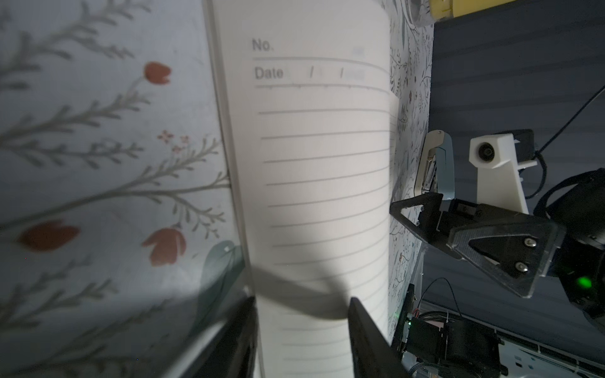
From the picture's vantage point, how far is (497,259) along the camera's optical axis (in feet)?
0.62

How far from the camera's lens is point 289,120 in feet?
0.24

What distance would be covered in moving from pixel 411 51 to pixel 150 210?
357mm

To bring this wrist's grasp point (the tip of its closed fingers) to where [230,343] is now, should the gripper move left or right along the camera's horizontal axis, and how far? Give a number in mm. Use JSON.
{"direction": "left", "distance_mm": 24}

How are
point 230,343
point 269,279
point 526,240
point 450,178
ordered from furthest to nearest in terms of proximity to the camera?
point 450,178 → point 526,240 → point 269,279 → point 230,343

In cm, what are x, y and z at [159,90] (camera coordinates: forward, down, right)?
(5.9, -2.6, -4.0)

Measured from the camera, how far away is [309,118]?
0.246 feet

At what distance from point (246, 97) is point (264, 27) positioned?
21mm

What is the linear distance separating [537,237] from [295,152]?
0.22 meters

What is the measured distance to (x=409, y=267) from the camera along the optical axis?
0.47 metres

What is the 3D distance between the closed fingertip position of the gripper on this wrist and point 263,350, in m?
0.03

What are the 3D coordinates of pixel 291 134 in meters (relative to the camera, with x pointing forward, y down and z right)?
(0.076, -0.018, -0.004)

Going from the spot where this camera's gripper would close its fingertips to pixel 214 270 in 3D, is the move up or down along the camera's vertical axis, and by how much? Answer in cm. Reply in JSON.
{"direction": "up", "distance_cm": 2.2}

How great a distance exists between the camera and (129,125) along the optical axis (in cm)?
5.5

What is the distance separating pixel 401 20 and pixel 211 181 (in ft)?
0.95

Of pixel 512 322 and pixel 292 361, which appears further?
pixel 512 322

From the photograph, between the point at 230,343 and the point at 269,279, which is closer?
the point at 230,343

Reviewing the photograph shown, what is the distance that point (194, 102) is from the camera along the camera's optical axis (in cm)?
6.7

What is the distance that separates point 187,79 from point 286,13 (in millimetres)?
37

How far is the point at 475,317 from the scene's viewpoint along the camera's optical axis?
0.66m

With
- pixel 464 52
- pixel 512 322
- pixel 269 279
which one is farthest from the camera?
pixel 512 322

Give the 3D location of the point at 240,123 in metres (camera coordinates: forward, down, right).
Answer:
(0.074, -0.021, -0.021)

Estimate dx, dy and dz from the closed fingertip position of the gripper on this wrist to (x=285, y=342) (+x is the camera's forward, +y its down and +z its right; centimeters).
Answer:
(0.3, 1.6, -0.8)

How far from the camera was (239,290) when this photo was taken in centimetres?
8.9

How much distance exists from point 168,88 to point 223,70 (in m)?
0.02

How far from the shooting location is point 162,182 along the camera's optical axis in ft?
0.20

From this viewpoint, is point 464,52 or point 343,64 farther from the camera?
point 464,52
